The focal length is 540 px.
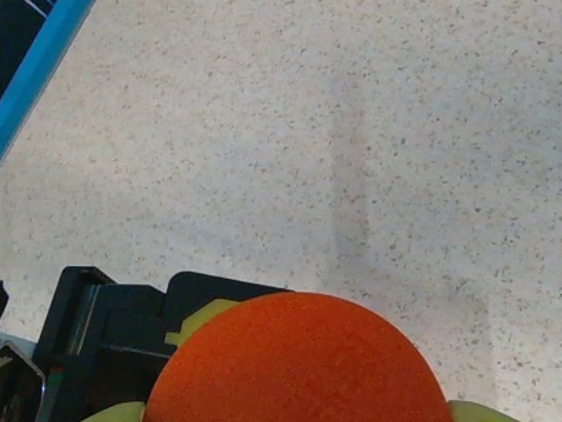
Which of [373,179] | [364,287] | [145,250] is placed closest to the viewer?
[364,287]

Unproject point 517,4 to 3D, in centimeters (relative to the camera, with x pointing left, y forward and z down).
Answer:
(-18.1, 41.5, -15.8)

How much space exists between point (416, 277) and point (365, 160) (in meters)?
0.10

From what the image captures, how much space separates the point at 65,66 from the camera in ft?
2.07

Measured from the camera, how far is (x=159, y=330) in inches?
5.77

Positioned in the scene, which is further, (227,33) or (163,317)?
(227,33)

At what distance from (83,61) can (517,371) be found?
0.54 meters

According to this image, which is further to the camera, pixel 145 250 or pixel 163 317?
pixel 145 250

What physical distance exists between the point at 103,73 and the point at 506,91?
41.3 cm

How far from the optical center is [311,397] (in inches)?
3.08

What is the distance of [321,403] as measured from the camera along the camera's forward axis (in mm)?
78

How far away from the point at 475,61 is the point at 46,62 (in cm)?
50.5

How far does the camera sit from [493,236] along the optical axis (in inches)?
13.99

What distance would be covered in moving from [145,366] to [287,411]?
87mm

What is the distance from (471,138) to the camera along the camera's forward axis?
389 millimetres

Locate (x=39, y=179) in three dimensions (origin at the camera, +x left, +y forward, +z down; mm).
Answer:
(254, 573, -32)

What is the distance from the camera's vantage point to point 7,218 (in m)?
0.57

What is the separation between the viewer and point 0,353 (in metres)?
0.09

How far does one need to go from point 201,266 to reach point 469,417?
37.5 centimetres

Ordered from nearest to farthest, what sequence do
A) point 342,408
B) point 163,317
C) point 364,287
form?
point 342,408 → point 163,317 → point 364,287

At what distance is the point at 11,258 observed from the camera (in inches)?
21.44

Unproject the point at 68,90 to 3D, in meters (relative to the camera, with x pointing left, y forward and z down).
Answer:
(0.237, 0.611, -0.134)

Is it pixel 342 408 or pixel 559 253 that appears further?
pixel 559 253
